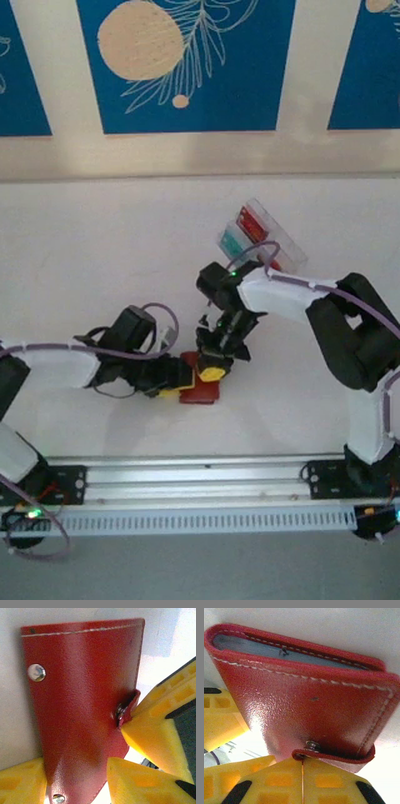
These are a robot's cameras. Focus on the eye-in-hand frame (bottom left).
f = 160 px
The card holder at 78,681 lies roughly 53 millimeters from the fingertips.
